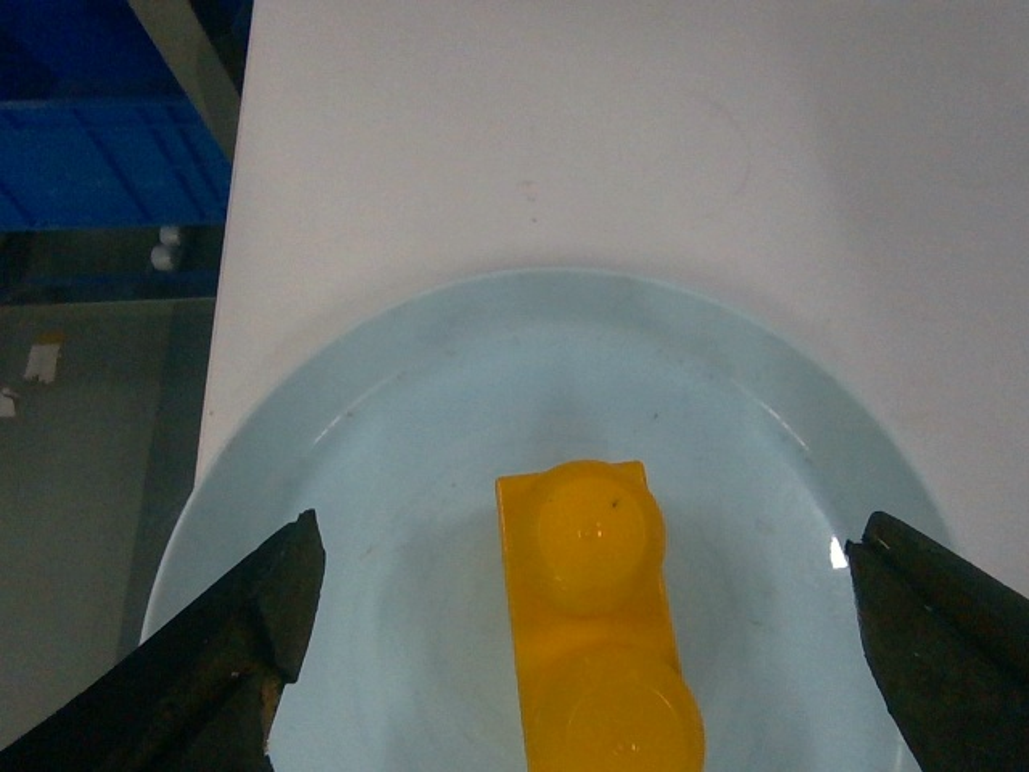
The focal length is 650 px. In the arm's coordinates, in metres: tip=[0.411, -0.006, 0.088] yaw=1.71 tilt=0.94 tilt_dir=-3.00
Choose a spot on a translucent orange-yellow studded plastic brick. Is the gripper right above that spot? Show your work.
Translucent orange-yellow studded plastic brick: at (598, 628)
Going straight down, the gripper lands at: (579, 555)
Error right in the image ≈ 0.003 m
Error up in the image ≈ -0.009 m
Image right, in the arm's axes = (cos(yaw), sin(yaw)) = (cos(1.71), sin(1.71)) = (-0.139, 0.990)
Image up, in the arm's axes = (-sin(yaw), cos(yaw)) = (-0.990, -0.139)
Move = error right · image right + error up · image up = 0.003 · (-0.139, 0.990) + (-0.009) · (-0.990, -0.139) = (0.008, 0.004) m
Target = tip + move = (0.411, -0.006) + (0.008, 0.004) = (0.419, -0.002) m
Distance to move = √(0.008² + 0.004²) = 0.009 m
Lined up (within 0.02 m)? 0.009 < 0.02, so yes
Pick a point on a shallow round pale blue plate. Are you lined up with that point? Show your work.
Shallow round pale blue plate: at (386, 467)
Going straight down, the gripper lands at: (579, 555)
Error right in the image ≈ -0.045 m
Error up in the image ≈ 0.034 m
Image right, in the arm's axes = (cos(yaw), sin(yaw)) = (cos(1.71), sin(1.71)) = (-0.139, 0.990)
Image up, in the arm's axes = (-sin(yaw), cos(yaw)) = (-0.990, -0.139)
Move = error right · image right + error up · image up = -0.045 · (-0.139, 0.990) + 0.034 · (-0.990, -0.139) = (-0.027, -0.049) m
Target = tip + move = (0.411, -0.006) + (-0.027, -0.049) = (0.384, -0.055) m
Distance to move = √((-0.027)² + (-0.049)²) = 0.056 m
Lined up (within 0.02 m)? 0.056 ≥ 0.02, so no
